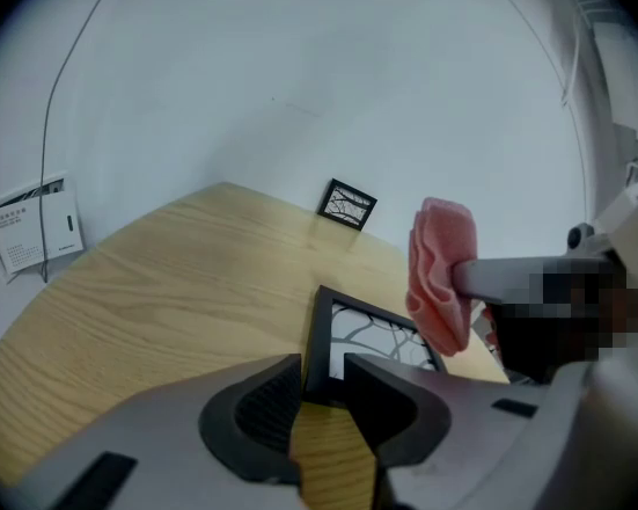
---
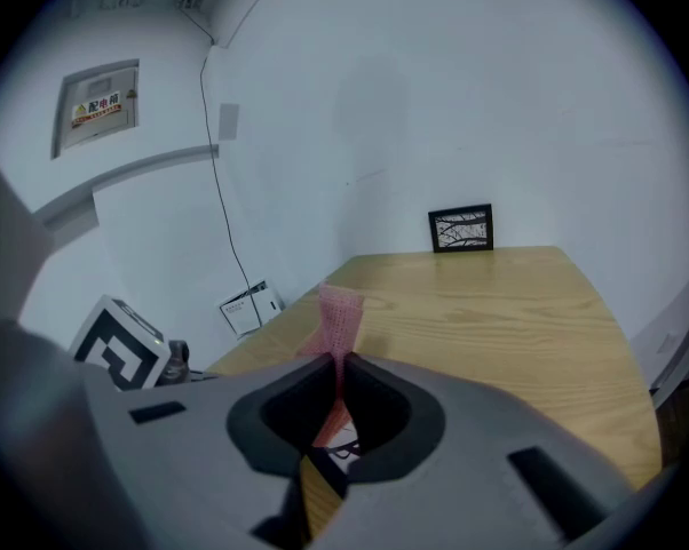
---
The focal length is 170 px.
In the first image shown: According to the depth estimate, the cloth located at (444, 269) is 10.4 cm from the camera.
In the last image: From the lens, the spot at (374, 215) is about 49.1 cm away.
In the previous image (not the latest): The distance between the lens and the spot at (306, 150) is 42.2 cm.
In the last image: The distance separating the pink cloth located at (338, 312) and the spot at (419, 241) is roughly 41.7 cm.
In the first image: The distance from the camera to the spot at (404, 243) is 58.5 cm.
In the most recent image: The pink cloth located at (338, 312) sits 10.8 cm from the camera.
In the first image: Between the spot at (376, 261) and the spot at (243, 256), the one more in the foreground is the spot at (243, 256).
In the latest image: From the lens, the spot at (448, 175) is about 32.7 cm away.
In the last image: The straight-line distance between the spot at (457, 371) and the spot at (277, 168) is 82.2 cm.
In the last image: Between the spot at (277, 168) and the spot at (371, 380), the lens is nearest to the spot at (371, 380).
